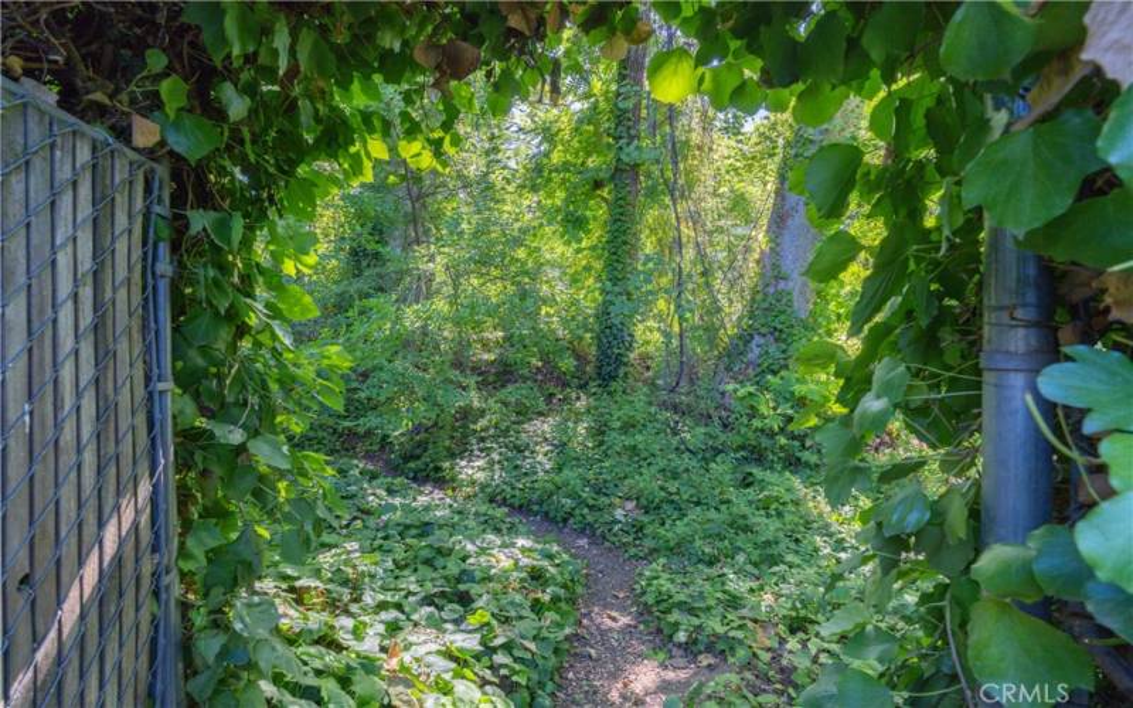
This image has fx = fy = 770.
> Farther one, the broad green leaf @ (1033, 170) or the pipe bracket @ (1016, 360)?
pipe bracket
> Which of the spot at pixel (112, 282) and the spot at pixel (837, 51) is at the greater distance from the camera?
spot at pixel (112, 282)
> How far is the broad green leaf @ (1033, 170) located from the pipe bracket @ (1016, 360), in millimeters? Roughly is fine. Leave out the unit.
199
